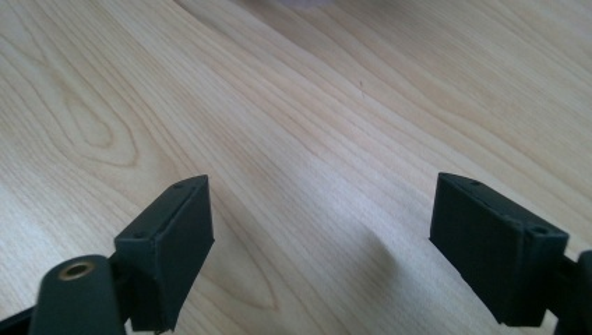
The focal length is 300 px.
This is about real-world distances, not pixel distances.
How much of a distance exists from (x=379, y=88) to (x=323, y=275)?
95 mm

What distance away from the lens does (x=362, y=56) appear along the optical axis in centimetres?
16.1

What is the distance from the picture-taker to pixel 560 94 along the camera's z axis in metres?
0.168

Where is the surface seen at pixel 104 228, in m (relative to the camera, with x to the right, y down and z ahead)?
(-0.067, 0.021, 0.106)

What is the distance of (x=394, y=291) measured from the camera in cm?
10.9

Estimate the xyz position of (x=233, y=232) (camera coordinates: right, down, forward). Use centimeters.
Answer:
(-2.3, 2.4, 11.1)

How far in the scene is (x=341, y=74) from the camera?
0.153 metres

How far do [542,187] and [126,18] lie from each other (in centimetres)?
21.5

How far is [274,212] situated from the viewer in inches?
4.59

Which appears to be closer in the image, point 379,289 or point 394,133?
point 379,289

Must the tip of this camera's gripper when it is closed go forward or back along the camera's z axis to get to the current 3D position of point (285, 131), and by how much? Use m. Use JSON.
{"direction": "forward", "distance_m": 0.021}

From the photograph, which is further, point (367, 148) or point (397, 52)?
point (397, 52)

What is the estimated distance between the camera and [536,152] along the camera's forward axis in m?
0.147

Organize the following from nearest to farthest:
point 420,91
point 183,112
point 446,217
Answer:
point 446,217, point 183,112, point 420,91

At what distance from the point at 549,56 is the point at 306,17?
149 millimetres

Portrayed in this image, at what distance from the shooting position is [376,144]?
5.38 inches

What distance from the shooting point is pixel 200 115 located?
5.18 inches

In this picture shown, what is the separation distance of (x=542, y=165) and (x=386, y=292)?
0.103 meters

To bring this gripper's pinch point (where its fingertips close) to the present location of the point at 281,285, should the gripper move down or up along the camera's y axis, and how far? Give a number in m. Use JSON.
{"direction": "down", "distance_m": 0.034}

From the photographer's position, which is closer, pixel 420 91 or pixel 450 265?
pixel 450 265

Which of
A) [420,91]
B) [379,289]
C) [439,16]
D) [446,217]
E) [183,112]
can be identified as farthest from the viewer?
[439,16]

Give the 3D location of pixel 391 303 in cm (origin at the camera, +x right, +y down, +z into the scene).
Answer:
(3.4, 4.8, 10.7)

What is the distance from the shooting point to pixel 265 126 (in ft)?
0.438

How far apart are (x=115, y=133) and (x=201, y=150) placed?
36 mm

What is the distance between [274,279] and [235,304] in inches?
0.60

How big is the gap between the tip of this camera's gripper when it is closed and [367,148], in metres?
0.036

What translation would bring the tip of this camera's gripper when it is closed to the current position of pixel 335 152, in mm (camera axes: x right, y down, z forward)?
(9, -13, 20)
